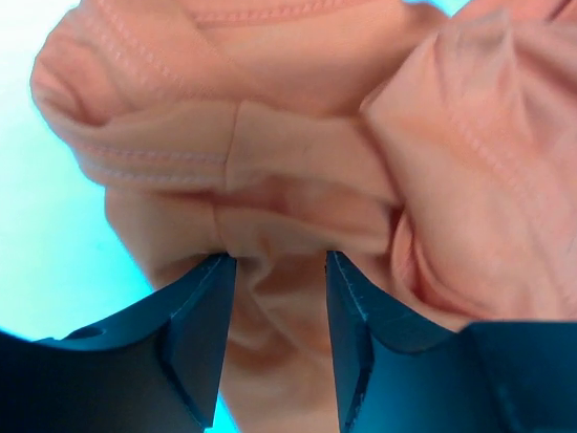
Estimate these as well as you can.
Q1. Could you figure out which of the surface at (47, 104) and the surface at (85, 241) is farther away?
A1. surface at (85, 241)

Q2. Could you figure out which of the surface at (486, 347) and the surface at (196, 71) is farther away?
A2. surface at (196, 71)

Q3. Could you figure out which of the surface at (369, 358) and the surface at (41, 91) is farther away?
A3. surface at (41, 91)

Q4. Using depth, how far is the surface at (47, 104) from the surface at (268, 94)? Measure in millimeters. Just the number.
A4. 68

